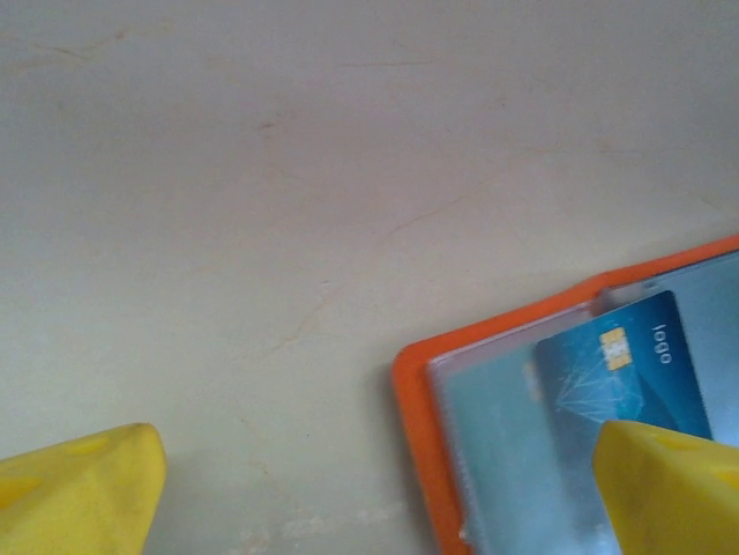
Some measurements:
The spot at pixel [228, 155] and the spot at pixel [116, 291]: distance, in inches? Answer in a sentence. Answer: The distance separating the spot at pixel [228, 155] and the spot at pixel [116, 291] is roughly 1.8 inches.
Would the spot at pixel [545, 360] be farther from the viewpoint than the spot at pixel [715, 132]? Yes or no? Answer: No
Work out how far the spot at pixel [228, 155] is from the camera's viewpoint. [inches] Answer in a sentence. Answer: The spot at pixel [228, 155] is at a depth of 4.7 inches.
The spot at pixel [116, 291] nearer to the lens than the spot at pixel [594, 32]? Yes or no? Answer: Yes
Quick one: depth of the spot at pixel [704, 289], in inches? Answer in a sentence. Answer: The spot at pixel [704, 289] lies at roughly 5.7 inches from the camera.
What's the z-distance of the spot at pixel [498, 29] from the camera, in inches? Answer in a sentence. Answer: The picture puts the spot at pixel [498, 29] at a depth of 5.5 inches.
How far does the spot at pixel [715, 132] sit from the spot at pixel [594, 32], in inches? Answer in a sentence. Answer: Measured point to point, the spot at pixel [594, 32] and the spot at pixel [715, 132] are 2.3 inches apart.
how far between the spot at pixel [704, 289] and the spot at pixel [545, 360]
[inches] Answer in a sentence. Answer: The distance from the spot at pixel [704, 289] to the spot at pixel [545, 360] is 2.6 inches.
